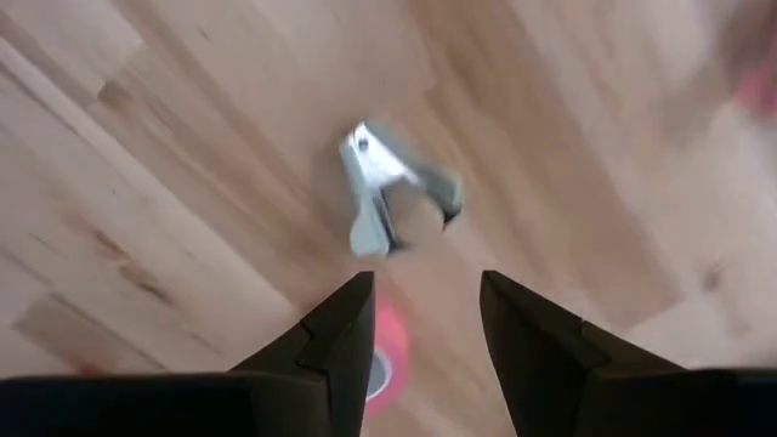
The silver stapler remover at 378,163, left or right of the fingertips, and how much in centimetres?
left by 1.8 centimeters
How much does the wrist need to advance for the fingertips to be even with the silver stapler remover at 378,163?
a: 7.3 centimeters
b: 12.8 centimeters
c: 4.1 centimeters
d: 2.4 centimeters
a
